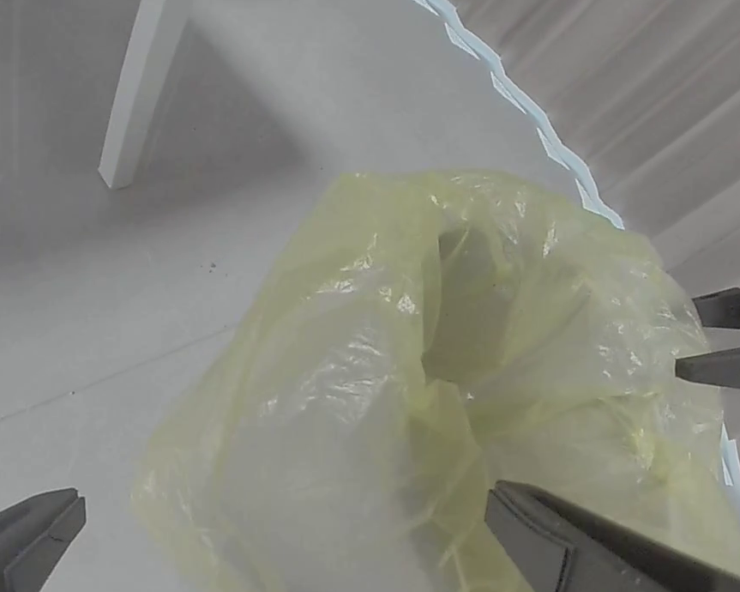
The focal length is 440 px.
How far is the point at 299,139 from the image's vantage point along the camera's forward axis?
21.90 inches

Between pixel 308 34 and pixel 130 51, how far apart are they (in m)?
0.544

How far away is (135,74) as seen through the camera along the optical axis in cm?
27.0

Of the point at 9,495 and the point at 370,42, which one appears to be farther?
the point at 370,42

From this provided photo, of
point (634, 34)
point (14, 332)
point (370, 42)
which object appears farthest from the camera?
point (634, 34)

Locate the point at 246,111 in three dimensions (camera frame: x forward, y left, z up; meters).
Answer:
(0.520, 0.150, 0.234)

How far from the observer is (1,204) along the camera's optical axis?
0.935 ft

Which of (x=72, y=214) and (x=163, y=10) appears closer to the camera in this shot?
(x=163, y=10)

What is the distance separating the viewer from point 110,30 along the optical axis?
443 mm

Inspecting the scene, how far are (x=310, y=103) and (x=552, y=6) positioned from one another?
972mm

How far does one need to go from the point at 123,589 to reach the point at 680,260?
1398mm

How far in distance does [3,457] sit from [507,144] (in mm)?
1076

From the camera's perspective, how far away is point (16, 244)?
283 mm

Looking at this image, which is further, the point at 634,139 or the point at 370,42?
the point at 634,139

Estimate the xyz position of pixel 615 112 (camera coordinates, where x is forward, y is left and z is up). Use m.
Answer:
(1.121, -0.689, 0.483)

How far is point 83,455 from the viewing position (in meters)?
0.260

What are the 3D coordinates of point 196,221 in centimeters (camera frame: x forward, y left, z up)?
(40.4, 16.6, 7.2)

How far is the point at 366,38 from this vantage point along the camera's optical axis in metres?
0.854

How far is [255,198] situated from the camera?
1.524ft

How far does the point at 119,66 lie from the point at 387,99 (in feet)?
1.534

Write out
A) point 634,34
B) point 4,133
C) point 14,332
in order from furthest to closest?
point 634,34 > point 4,133 > point 14,332

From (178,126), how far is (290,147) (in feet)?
0.482

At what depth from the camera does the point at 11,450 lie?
228 mm
